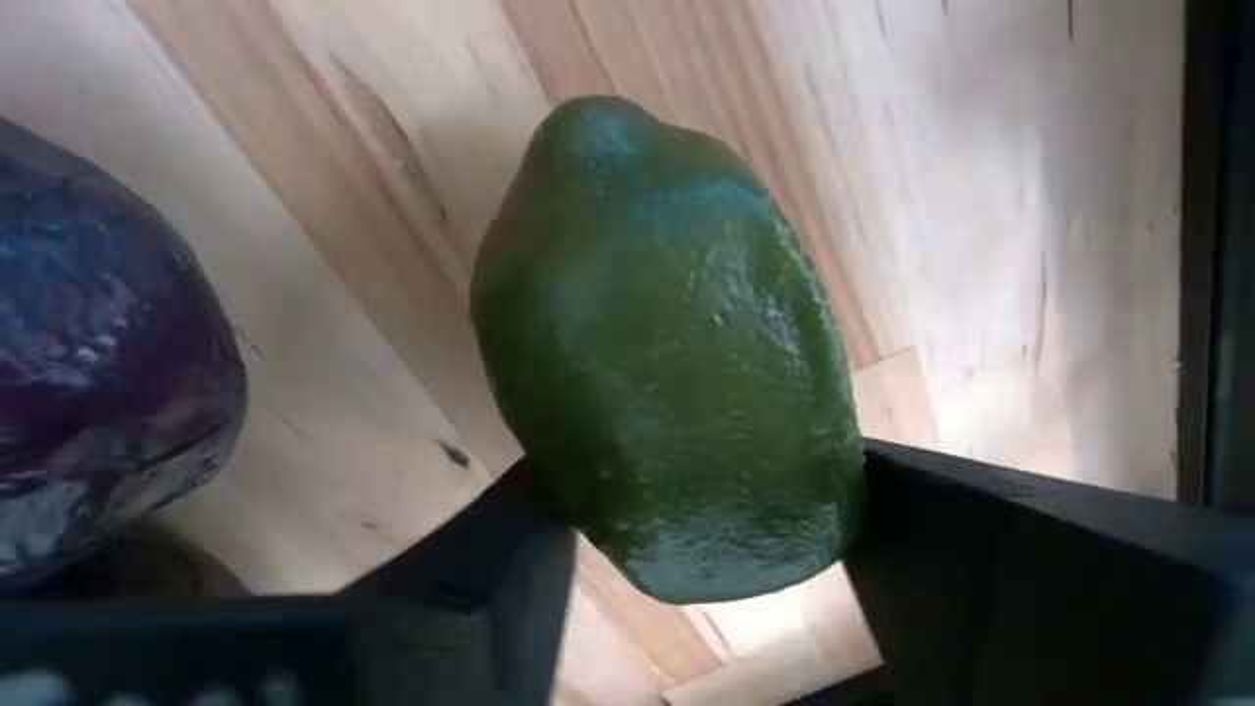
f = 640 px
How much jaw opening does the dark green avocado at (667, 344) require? 4.2 centimeters
